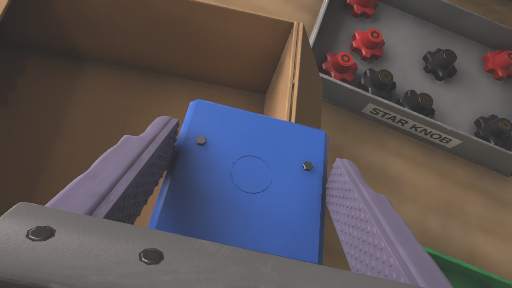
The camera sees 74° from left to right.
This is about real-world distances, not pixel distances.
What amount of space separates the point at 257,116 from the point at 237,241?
0.07 m

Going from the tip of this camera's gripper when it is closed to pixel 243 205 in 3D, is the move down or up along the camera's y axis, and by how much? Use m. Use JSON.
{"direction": "down", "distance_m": 0.023}

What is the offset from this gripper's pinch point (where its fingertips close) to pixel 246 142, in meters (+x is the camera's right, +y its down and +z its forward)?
(-0.004, -0.009, 0.004)

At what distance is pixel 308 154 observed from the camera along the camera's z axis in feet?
0.64

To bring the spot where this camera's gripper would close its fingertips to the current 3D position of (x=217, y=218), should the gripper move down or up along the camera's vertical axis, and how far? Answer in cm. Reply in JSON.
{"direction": "down", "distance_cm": 2.8}

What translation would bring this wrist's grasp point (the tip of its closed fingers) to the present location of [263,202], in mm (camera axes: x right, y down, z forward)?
(5, 22, -12)

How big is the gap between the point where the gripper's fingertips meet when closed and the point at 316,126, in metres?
0.17

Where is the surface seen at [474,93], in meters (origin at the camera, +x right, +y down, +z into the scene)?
(0.301, -0.070, 0.470)

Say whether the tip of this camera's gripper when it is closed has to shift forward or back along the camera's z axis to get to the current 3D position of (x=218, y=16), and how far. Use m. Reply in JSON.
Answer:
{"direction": "forward", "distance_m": 0.115}

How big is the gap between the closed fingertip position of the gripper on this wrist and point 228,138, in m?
0.02

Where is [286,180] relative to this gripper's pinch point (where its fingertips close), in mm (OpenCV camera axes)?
(17, 12, -3)

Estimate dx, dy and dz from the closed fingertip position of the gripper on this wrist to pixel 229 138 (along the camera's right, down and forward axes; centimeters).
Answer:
(-1.4, -1.1, 0.4)

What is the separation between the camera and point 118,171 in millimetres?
112

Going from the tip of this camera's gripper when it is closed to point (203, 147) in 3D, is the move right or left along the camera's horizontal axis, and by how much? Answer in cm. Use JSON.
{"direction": "left", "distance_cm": 2.7}

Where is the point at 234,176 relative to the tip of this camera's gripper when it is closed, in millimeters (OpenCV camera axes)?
(-10, 9, -8)

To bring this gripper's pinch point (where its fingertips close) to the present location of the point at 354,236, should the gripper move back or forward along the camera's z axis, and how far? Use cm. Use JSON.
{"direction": "back", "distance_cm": 4.7}

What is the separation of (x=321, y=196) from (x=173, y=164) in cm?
8.0

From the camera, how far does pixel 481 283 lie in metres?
0.37

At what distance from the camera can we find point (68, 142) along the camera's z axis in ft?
1.15

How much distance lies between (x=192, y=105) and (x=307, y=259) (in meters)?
0.10
